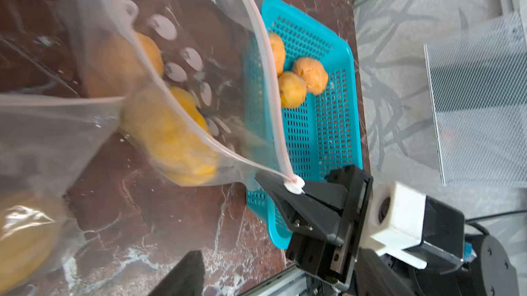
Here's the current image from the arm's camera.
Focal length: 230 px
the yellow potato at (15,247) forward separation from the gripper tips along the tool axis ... 5.6 centimetres
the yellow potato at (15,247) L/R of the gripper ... left
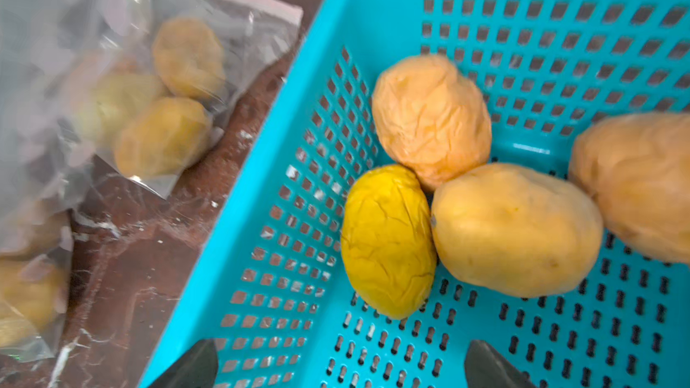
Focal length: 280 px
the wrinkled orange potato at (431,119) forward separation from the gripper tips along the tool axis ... 10.1 centimetres
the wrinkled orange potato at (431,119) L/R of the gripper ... right
